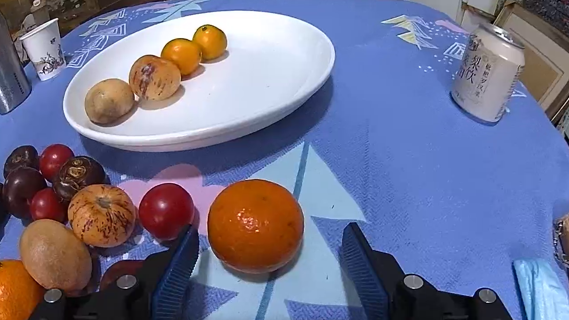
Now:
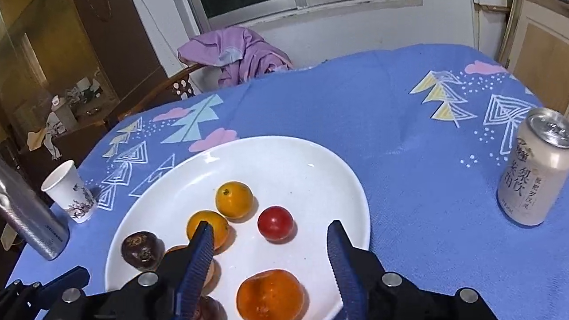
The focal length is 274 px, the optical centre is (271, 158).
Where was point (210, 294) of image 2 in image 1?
[171, 105]
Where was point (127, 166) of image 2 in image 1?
[104, 38]
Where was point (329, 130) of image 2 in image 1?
hidden
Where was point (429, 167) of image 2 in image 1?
[389, 61]
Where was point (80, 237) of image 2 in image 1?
[41, 91]
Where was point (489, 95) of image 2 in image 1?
[453, 41]
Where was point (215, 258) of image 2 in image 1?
[181, 83]
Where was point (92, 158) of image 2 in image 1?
[68, 38]
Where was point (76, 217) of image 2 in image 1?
[43, 73]
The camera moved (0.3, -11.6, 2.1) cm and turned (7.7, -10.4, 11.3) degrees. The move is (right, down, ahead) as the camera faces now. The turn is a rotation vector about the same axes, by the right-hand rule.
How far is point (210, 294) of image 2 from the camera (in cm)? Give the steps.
Same point in image 1: (171, 105)
Lens distortion: too large to triangulate
Estimated depth ≈ 21.1 cm
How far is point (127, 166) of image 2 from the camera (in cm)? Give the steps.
Same point in image 1: (104, 38)
Lens distortion: too large to triangulate
Estimated depth ≈ 44.0 cm
